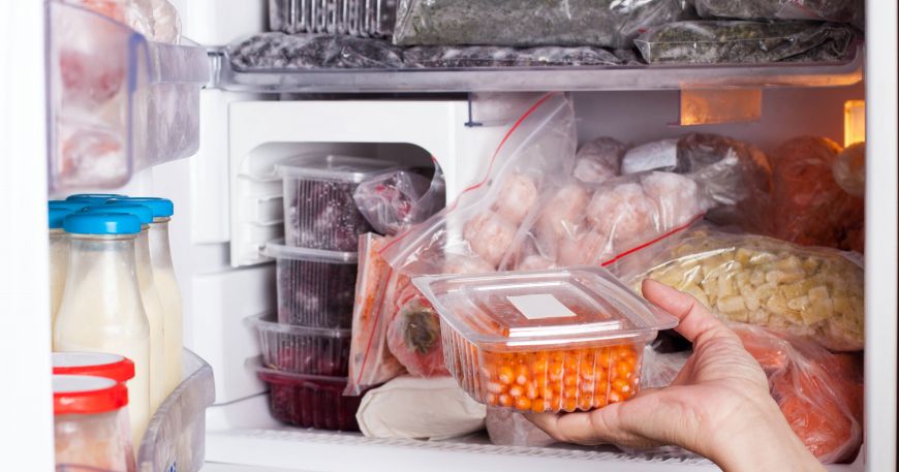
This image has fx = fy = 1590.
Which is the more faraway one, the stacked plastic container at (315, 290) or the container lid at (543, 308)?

the stacked plastic container

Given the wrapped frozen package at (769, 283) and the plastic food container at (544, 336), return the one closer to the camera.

The plastic food container, by the look of it.

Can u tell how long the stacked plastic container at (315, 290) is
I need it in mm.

It comes to about 222 mm.

